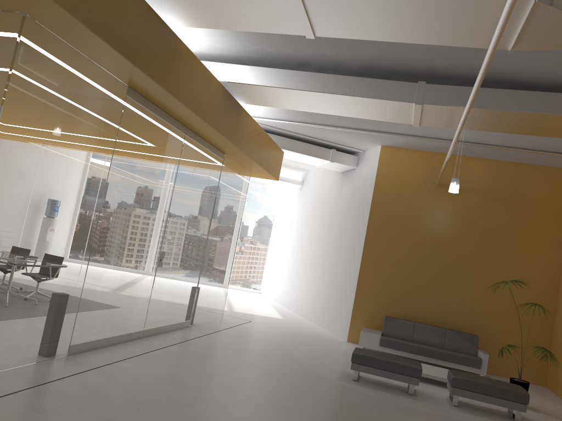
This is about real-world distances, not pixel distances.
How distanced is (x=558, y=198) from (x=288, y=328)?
6399 mm

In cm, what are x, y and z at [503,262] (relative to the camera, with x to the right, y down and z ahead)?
(467, 109, 1024)

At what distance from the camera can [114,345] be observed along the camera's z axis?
6.56m

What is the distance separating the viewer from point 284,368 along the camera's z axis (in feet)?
23.2

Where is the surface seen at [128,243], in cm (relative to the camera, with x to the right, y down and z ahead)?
(-205, 44, 653)

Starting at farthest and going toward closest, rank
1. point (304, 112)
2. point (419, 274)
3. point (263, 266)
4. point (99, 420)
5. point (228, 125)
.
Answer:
1. point (263, 266)
2. point (419, 274)
3. point (304, 112)
4. point (228, 125)
5. point (99, 420)

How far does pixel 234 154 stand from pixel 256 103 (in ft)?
4.19

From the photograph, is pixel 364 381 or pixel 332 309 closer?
pixel 364 381

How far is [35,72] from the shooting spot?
452 cm

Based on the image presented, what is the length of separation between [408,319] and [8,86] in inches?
347

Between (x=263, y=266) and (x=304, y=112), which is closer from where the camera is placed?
(x=304, y=112)

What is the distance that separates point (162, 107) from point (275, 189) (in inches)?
482

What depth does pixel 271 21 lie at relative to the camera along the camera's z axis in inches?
210

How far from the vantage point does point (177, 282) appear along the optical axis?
323 inches

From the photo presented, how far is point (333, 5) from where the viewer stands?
188 inches

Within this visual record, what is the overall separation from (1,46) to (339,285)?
9.01 meters

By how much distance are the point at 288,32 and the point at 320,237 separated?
28.4 ft

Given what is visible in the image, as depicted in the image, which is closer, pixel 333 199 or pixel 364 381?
pixel 364 381

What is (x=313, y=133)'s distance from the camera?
1127 cm

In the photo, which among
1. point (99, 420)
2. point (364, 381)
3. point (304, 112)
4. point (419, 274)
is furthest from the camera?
point (419, 274)

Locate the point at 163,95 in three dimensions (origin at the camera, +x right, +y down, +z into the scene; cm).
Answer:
(-146, -144, 608)

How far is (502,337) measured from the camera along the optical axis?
396 inches

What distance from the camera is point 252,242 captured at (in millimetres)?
18507
